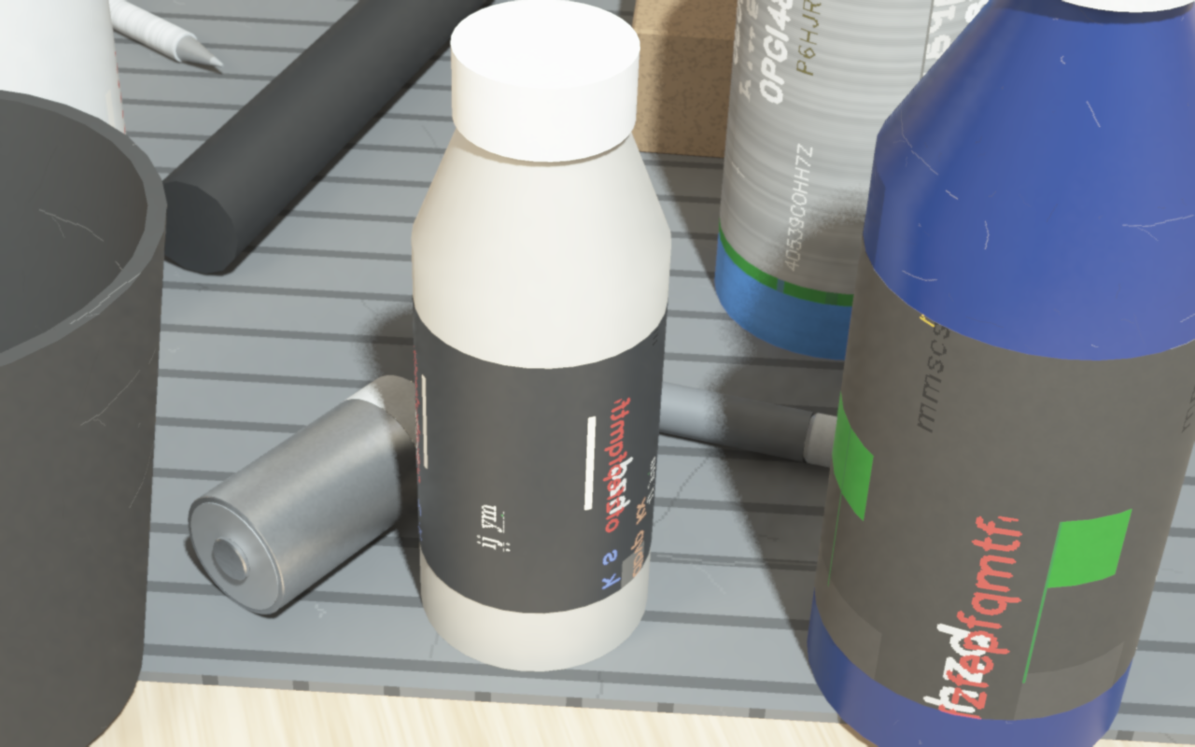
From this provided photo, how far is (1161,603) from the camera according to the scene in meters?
0.389

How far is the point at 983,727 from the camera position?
343 millimetres

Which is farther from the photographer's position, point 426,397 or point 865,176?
point 865,176

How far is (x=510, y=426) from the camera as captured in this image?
333 millimetres

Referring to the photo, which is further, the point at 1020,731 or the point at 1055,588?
the point at 1020,731

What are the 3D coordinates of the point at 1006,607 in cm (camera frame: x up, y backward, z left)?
(-3.9, -32.6, -6.8)

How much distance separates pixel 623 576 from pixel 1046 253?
113mm

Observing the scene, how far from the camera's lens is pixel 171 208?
459 millimetres

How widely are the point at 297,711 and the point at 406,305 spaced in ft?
0.414

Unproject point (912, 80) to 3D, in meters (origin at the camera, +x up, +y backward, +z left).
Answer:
(0.060, -0.406, -0.065)

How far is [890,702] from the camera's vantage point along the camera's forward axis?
1.143ft

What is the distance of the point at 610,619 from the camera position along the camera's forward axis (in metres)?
0.367

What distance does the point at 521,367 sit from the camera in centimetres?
32.5

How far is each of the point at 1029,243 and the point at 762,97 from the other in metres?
0.144

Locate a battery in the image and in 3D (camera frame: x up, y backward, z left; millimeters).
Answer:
(311, 499), at (-24, -370, 54)

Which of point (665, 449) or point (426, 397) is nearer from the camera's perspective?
point (426, 397)

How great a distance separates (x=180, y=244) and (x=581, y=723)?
16.9cm

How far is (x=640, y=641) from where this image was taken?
1.231 feet
